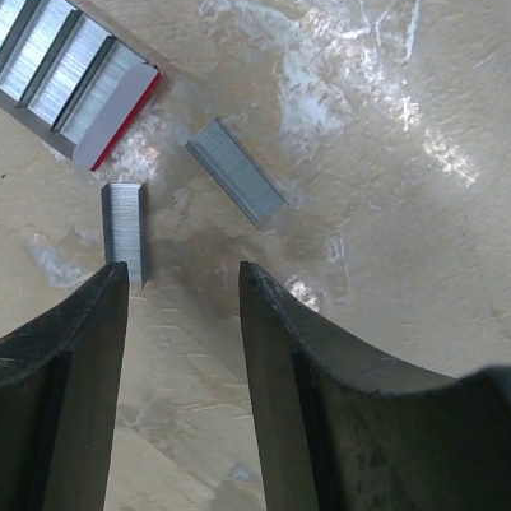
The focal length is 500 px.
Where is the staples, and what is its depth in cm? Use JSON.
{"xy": [124, 228], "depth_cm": 17.1}
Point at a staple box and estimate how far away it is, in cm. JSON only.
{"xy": [31, 41], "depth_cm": 15.7}
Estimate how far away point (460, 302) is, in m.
0.167
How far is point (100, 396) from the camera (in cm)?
10.3
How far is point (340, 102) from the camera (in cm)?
15.2
